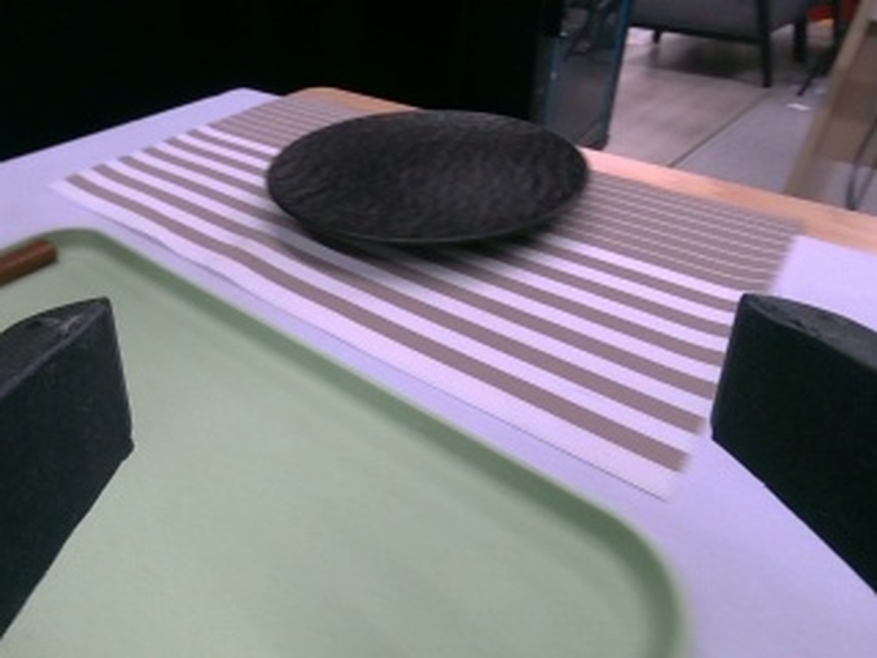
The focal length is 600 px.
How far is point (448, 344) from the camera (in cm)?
28.1
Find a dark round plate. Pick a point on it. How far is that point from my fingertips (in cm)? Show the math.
Where the fingertips would meet: pixel (424, 363), depth ≈ 11.2 cm
Dark round plate: pixel (431, 176), depth ≈ 41.1 cm
Ahead = object depth − fingertip depth = 41.1 − 11.2 = 29.9 cm
Right of the fingertips ≈ 2.9 cm
Down from the fingertips ≈ -11.1 cm
Distance = √(ahead² + right² + down²) = √(29.9² + 2.9² + (-11.1)²) = 32.0 cm
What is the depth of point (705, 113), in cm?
253.8
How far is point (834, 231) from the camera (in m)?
0.390
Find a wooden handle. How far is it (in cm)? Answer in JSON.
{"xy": [34, 256], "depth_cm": 33.8}
